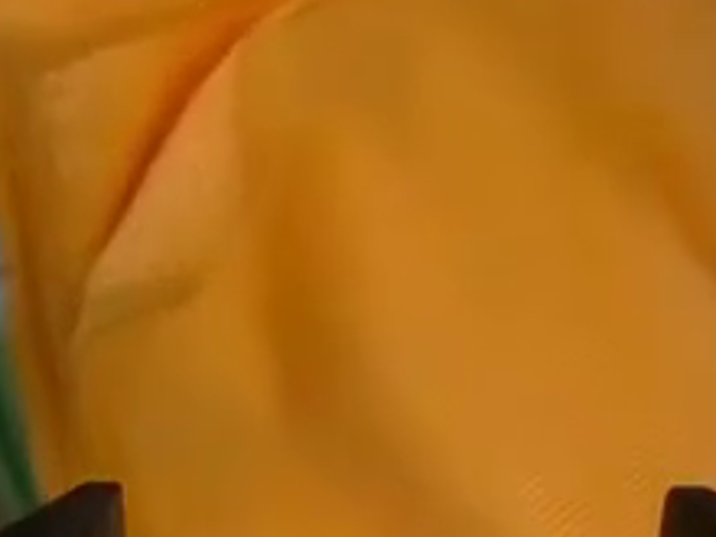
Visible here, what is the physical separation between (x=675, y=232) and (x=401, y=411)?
0.283 ft

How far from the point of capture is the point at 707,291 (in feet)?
0.782

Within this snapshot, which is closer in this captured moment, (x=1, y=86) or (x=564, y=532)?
(x=1, y=86)

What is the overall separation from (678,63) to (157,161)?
0.121 metres

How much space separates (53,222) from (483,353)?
0.082 m

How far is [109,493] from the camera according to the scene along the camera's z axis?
0.330 feet

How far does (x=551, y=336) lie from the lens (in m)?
0.209

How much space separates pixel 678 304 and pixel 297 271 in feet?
0.310

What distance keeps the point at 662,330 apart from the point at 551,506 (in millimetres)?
51

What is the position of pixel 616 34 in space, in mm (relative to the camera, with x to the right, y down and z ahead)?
(53, -47, 222)

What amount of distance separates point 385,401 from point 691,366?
3.16 inches

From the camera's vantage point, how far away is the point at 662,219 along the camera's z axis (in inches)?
9.23

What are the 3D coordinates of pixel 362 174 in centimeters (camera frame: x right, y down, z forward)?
(0.1, -1.6, 18.8)

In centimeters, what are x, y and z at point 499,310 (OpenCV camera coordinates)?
(2.7, 0.8, 20.3)

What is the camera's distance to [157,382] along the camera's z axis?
6.75 inches

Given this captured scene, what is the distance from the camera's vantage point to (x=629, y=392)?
0.715 feet

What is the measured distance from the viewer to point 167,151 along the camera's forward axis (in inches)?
6.55

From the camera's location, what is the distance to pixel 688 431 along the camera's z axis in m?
0.224

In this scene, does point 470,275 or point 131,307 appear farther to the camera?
point 470,275

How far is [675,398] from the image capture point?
224 millimetres
